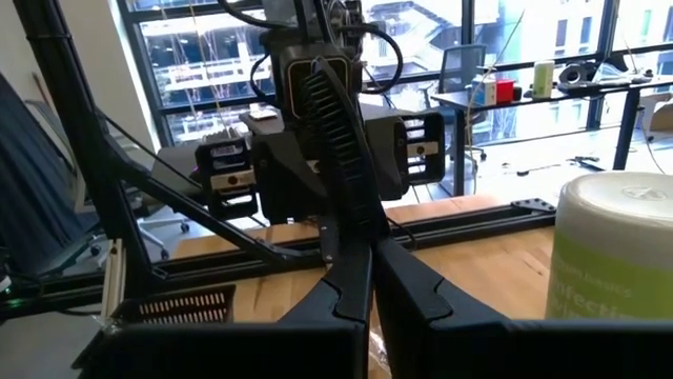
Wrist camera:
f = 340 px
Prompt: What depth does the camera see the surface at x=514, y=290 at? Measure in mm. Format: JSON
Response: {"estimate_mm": 472}

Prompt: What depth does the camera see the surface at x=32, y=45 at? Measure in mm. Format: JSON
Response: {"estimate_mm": 410}

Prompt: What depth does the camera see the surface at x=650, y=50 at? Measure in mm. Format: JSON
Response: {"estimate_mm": 3556}

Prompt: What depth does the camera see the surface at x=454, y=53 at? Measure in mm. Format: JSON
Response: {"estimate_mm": 3308}

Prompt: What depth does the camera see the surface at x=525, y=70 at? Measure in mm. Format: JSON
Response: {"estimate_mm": 3432}

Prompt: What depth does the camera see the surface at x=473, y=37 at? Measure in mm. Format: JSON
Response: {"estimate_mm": 3416}

